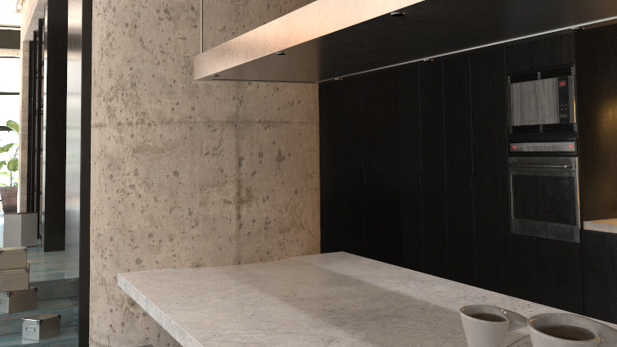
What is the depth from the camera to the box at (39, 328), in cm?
510.0
